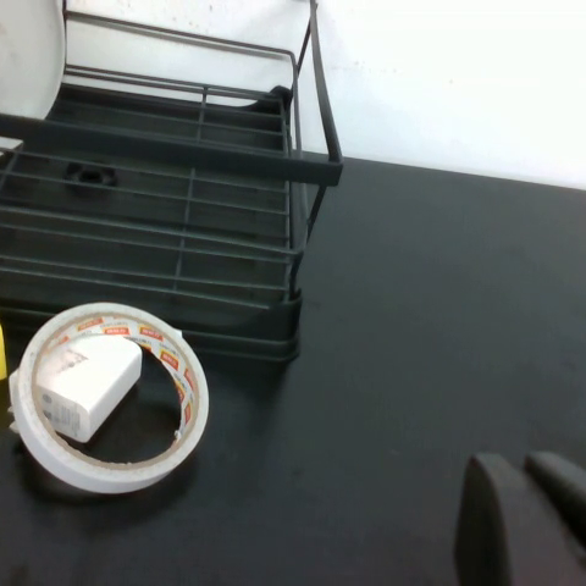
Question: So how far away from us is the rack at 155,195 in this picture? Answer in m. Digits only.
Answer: 0.549

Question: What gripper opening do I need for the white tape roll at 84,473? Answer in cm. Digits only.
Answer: 9.5

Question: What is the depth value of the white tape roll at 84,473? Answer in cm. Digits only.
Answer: 34.2

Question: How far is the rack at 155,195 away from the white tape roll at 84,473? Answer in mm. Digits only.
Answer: 262

